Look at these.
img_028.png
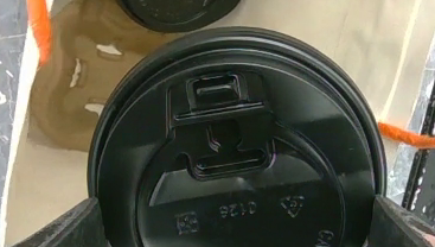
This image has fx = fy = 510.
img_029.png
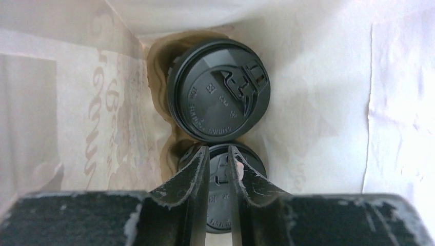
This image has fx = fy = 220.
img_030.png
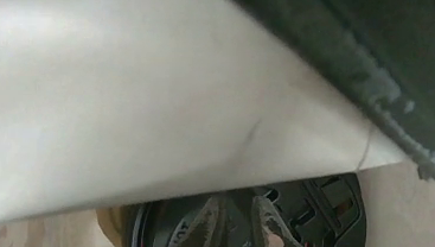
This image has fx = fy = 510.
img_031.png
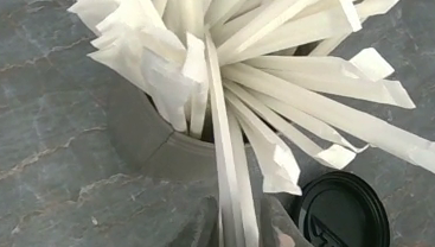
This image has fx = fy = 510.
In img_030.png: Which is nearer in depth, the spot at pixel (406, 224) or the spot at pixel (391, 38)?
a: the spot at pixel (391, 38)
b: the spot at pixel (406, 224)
a
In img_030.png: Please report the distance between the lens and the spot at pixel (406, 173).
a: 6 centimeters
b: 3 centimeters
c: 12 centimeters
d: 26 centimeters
d
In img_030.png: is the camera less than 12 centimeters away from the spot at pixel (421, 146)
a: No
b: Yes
b
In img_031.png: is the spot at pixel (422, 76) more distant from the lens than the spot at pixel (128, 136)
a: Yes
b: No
a
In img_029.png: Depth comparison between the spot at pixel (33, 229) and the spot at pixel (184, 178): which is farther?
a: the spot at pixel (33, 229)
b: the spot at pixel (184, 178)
b
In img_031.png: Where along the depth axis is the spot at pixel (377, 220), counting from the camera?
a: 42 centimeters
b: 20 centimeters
a
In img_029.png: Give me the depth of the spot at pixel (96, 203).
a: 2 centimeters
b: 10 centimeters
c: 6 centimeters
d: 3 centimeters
d
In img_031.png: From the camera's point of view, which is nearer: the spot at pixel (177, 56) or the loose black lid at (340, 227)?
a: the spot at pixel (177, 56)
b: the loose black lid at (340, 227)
a
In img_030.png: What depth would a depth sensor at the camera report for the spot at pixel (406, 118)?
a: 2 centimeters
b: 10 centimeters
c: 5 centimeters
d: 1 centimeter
c
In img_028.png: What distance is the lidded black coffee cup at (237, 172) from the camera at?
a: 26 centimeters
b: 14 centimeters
b
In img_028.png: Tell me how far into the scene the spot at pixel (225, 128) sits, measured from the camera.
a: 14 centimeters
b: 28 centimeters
a
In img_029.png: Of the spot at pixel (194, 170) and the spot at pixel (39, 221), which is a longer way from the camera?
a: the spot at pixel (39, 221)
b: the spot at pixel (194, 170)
b
